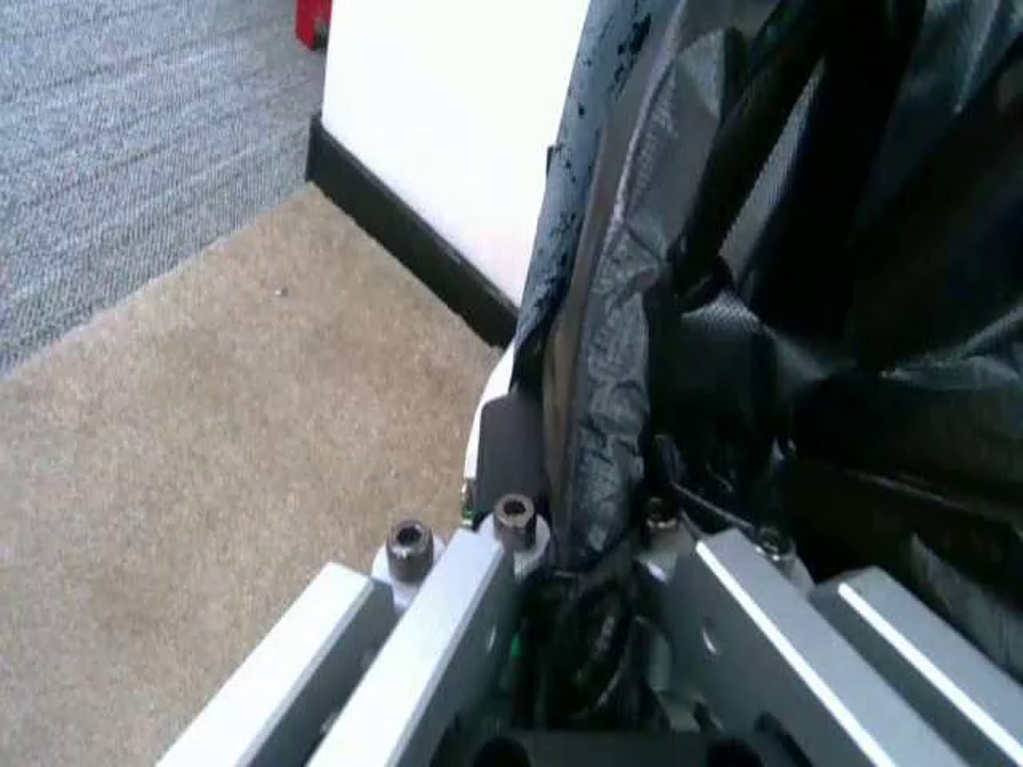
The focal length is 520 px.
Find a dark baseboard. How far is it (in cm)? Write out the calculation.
Location: (336, 171)
Edges: (390, 251), (421, 219)
Span in the image = sqrt((421 - 390)^2 + (251 - 219)^2) = 45 px
Actual span ≈ 4.9 cm
Distance from the camera = focal length * actual span / span in the image = 520 * 4.9 / 45 = 56.6 cm
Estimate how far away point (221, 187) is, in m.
0.535
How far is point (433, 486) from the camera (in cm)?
45.7
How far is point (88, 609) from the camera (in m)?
0.323
